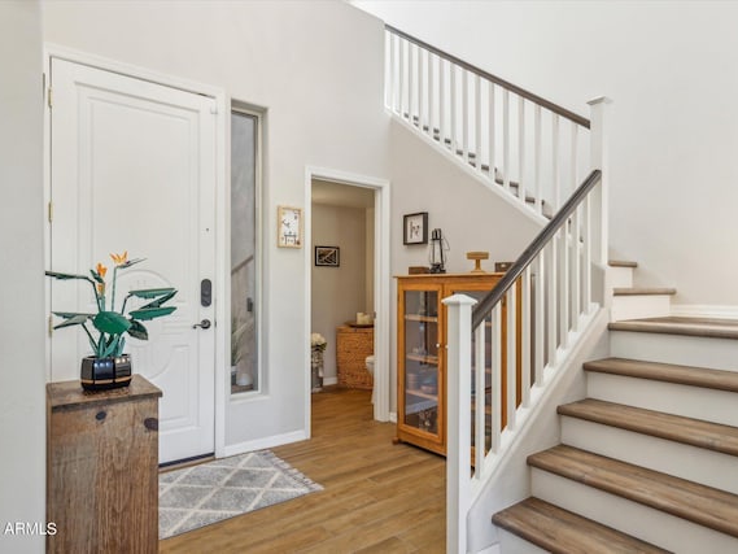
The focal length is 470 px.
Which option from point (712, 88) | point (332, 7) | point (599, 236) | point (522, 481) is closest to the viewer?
point (522, 481)

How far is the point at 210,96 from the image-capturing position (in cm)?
316

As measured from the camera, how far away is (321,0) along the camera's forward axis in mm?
3679

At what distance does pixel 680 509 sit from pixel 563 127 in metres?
3.21

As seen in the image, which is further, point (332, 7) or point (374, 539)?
point (332, 7)

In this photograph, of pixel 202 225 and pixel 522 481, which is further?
pixel 202 225

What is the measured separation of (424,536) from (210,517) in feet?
3.54

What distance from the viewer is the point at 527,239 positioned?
10.3ft

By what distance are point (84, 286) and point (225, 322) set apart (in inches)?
33.3

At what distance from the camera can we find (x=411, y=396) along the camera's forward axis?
3.44 m

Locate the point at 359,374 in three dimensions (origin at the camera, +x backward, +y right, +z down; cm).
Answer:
(-541, -10, 113)

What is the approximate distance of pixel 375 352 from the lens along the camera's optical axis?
160 inches

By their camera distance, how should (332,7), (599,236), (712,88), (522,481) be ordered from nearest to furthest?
(522,481) → (599,236) → (712,88) → (332,7)

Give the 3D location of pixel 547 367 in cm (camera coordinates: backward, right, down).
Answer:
(-236, 92, 46)

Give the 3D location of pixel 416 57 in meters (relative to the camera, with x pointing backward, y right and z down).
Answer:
(-4.09, 0.42, -1.93)

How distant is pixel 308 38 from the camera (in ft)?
11.9

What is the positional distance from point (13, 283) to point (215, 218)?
2.00 m

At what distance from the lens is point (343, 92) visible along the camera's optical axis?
3.85 meters

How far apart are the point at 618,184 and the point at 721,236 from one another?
813 mm

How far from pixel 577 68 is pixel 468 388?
314 centimetres

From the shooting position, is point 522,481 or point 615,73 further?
point 615,73

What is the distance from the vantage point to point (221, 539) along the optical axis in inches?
85.5

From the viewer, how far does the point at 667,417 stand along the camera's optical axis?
6.90 feet
